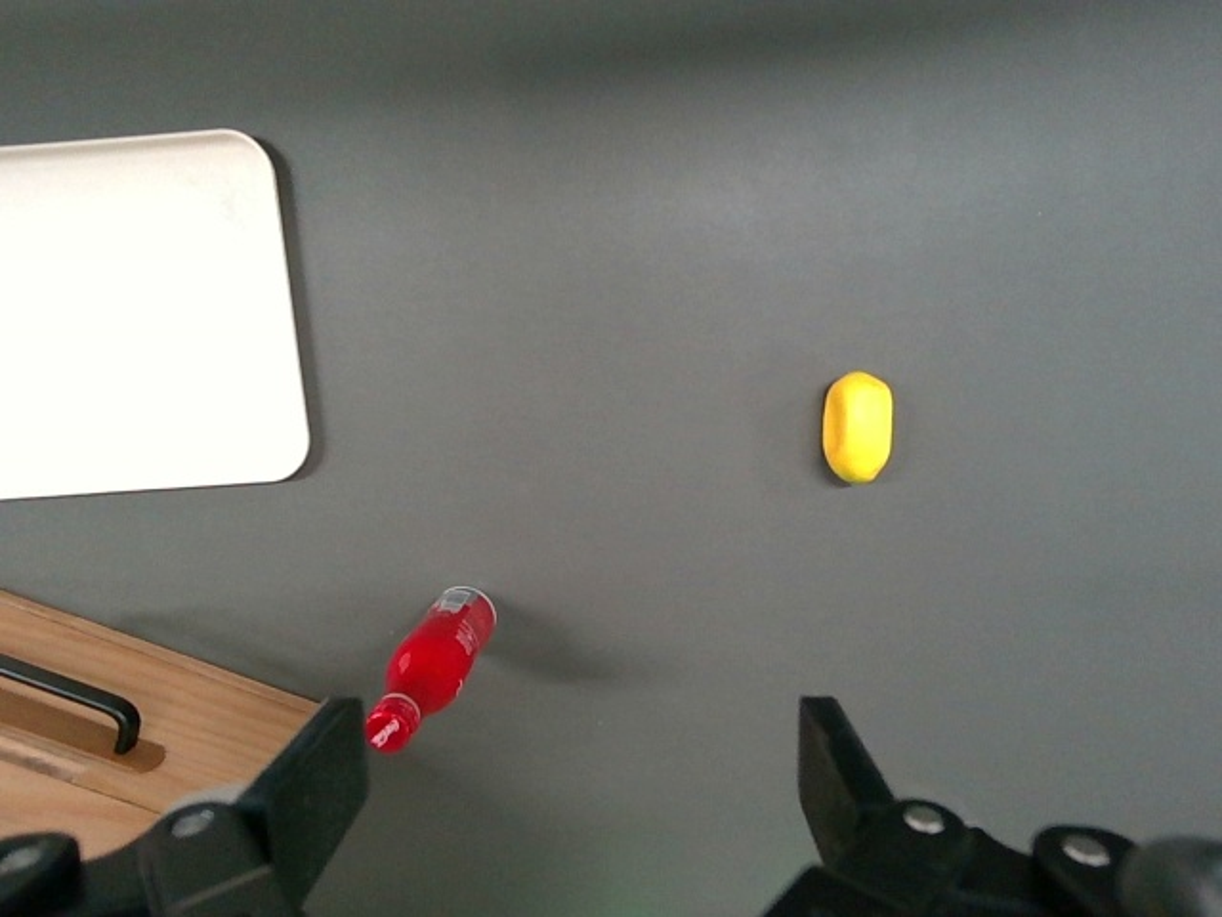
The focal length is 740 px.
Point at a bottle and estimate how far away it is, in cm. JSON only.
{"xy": [430, 663], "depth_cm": 49.2}
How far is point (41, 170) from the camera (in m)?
0.558
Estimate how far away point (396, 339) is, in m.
0.576
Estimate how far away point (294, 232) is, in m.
0.565
